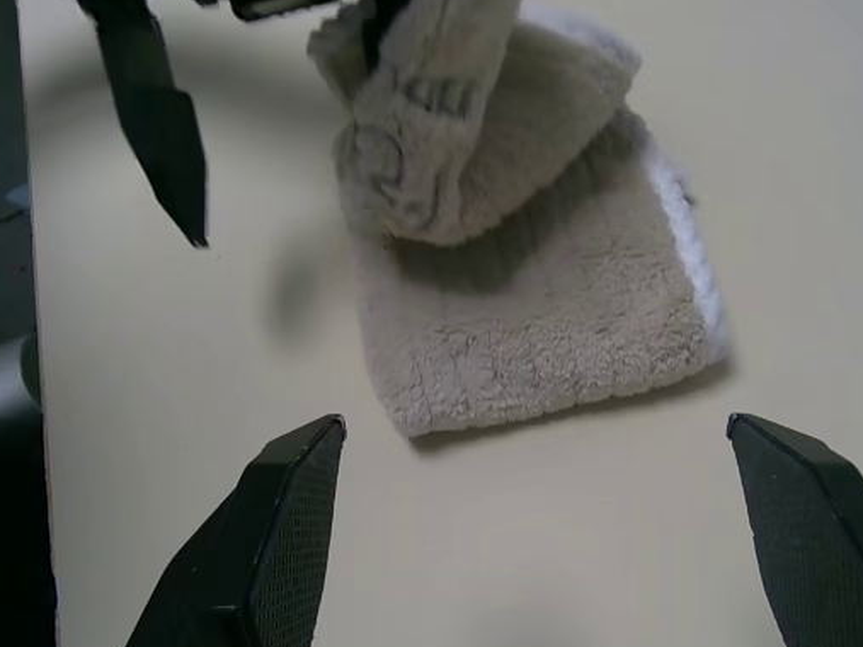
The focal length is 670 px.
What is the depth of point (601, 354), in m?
0.222
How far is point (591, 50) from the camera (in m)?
0.227
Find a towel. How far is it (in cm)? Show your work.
Location: (537, 280)
Edge pixels: (352, 226), (673, 167)
Apparent span = √((673 − 352)² + (226 − 167)²) = 326 px
Actual span ≈ 12.2 cm
Distance from the camera = focal length × actual span ÷ apparent span = 670 × 12.2 ÷ 326 = 25.1 cm
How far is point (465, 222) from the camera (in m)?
0.234
